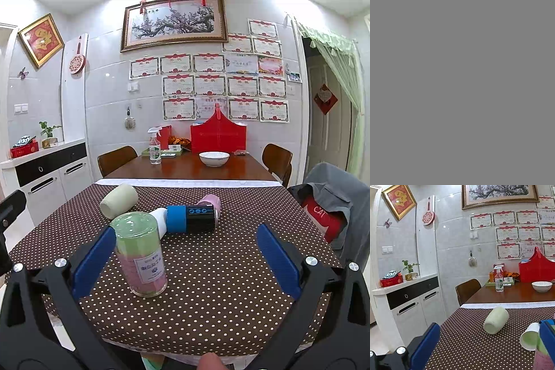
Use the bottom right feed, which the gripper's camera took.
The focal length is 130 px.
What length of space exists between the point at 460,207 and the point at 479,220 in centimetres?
34.7

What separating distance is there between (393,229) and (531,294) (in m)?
1.75

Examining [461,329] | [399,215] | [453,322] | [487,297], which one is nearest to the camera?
[461,329]

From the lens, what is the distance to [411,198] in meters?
1.66

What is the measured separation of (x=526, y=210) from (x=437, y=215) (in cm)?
121.3

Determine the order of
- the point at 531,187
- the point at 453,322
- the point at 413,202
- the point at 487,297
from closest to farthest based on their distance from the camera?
1. the point at 453,322
2. the point at 487,297
3. the point at 531,187
4. the point at 413,202

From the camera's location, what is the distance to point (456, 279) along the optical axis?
1.75m

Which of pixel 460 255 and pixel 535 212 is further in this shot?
pixel 460 255

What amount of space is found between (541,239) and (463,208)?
41.29 inches

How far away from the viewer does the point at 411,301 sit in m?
1.30

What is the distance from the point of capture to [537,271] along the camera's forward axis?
114.8cm

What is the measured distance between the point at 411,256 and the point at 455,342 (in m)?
1.65

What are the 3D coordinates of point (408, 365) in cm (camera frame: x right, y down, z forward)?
(-3.8, 5.4, 6.3)

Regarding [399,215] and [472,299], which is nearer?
[472,299]

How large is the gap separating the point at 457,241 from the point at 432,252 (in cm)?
40.7

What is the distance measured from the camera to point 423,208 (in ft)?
5.77

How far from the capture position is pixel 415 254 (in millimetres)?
1882

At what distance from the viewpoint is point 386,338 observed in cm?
120.9

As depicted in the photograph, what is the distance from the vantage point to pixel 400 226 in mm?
1569

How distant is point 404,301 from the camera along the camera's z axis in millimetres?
1214

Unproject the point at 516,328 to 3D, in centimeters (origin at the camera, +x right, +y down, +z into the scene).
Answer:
(21.1, 20.5, 45.4)

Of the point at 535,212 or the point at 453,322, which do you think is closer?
the point at 453,322

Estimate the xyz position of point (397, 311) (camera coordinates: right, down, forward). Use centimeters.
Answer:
(-65.1, 30.3, 110.4)
